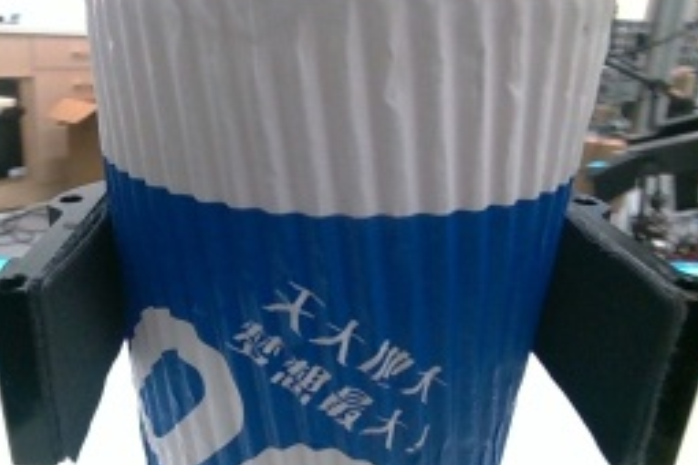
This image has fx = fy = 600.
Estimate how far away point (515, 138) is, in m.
0.06
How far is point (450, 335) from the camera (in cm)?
6.9
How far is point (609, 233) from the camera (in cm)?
8.2
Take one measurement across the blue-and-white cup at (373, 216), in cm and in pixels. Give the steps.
Real size: about 5.8 cm
Opposite edges: (113, 216), (562, 216)
Size in the image = 562 - 113 = 449 px
